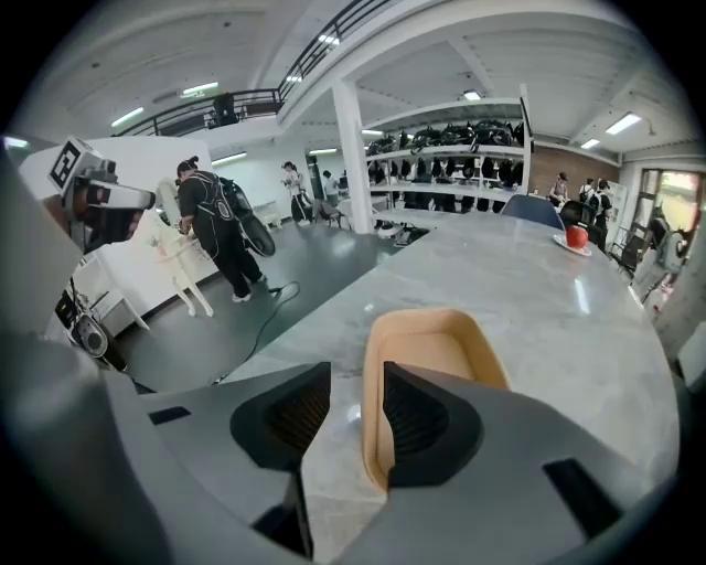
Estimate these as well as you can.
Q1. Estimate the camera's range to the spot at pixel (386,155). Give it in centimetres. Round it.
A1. 172

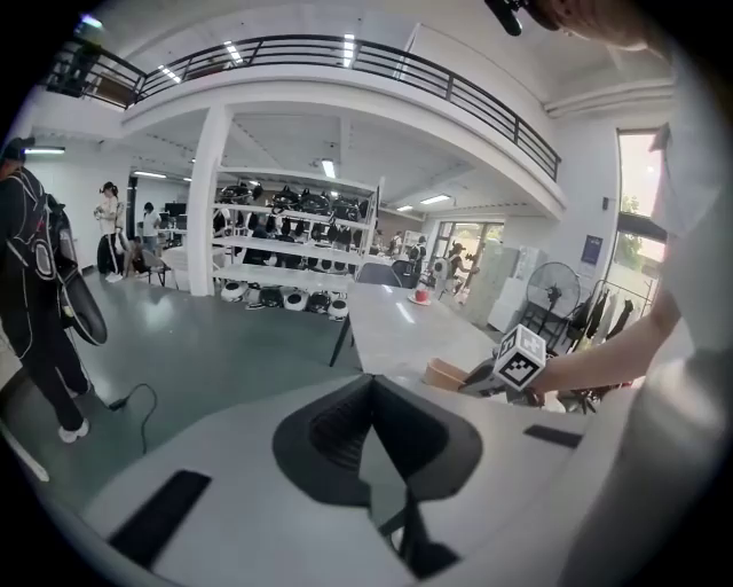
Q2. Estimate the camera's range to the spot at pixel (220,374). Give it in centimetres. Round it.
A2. 99

